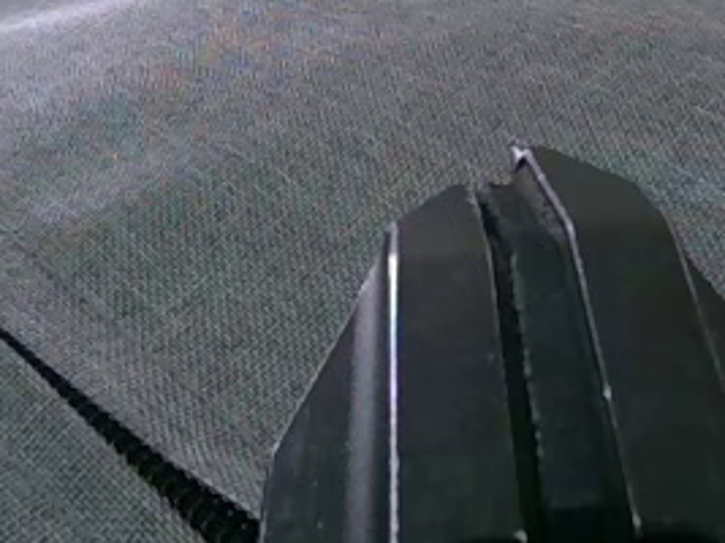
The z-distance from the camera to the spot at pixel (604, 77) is 0.126 meters.
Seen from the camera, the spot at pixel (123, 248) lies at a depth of 0.120 meters.
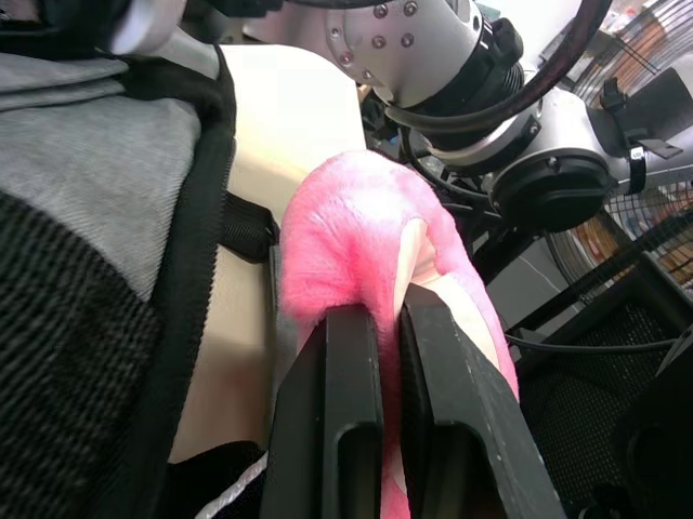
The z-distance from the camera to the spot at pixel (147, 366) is 0.085 meters.
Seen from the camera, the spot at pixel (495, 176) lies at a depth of 0.239 meters.
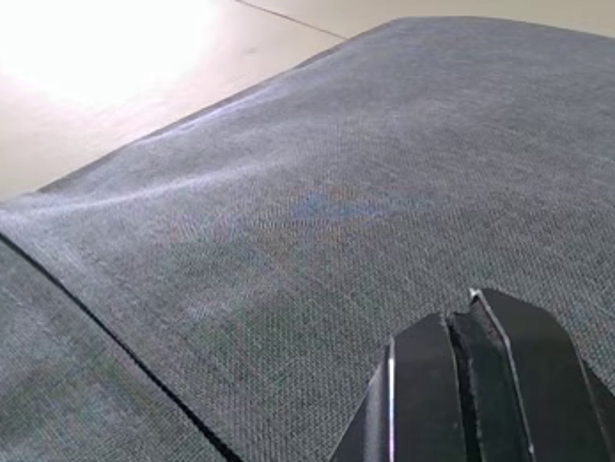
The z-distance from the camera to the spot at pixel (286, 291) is 0.135 meters.
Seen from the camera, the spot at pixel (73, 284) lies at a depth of 0.159 meters.
